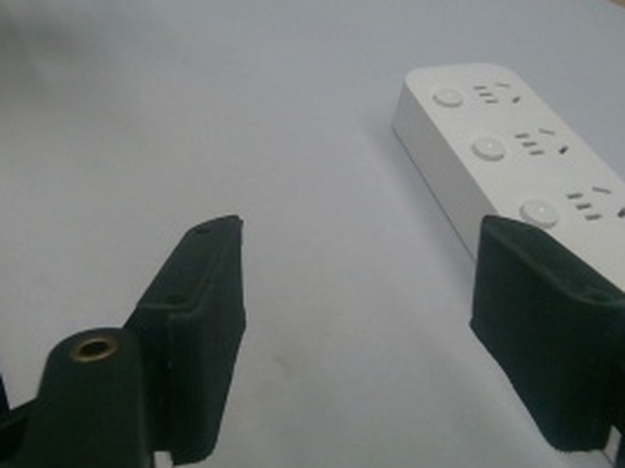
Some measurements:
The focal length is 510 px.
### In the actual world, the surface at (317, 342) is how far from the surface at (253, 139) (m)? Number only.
0.127

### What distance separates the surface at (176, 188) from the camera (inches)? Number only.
9.6

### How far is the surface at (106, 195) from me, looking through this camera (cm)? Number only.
23.7

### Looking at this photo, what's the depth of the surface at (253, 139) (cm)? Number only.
27.5

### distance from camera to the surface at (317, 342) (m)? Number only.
0.196

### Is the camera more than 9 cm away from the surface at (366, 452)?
yes

